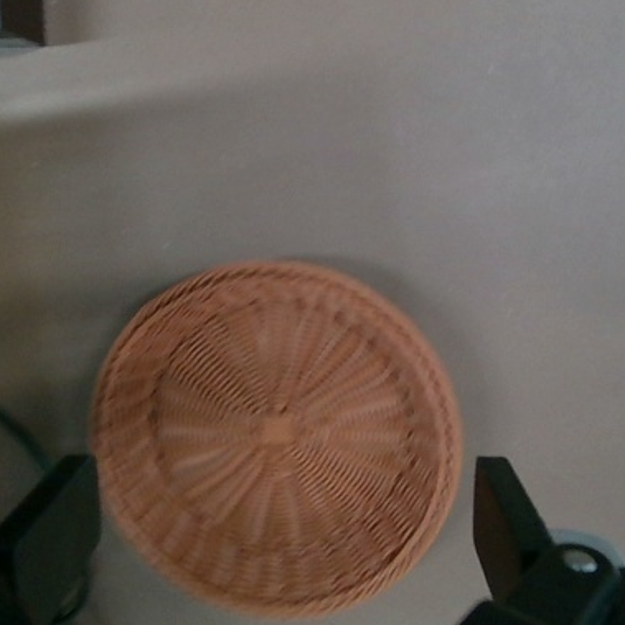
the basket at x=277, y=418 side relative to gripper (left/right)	left
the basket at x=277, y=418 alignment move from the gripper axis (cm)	4 left, then 14 down
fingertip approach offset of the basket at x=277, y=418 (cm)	35
